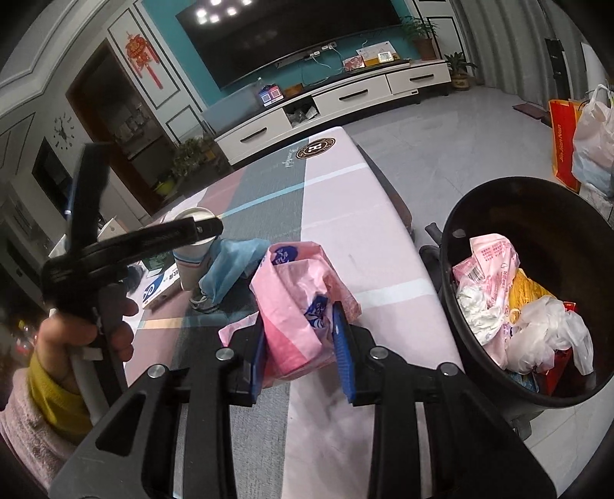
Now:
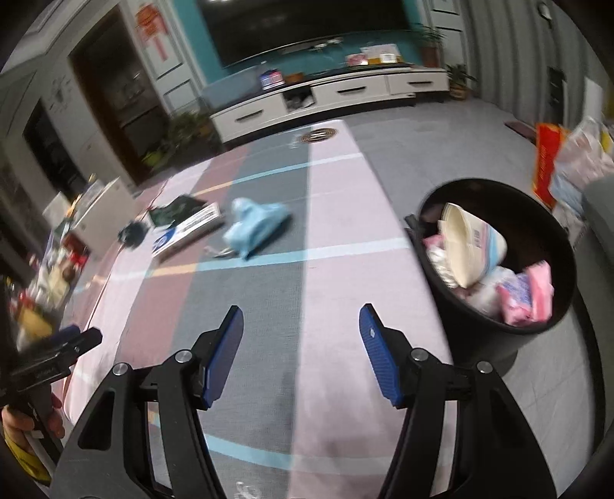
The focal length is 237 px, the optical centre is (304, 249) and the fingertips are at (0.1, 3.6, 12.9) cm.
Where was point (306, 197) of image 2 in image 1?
[300, 229]
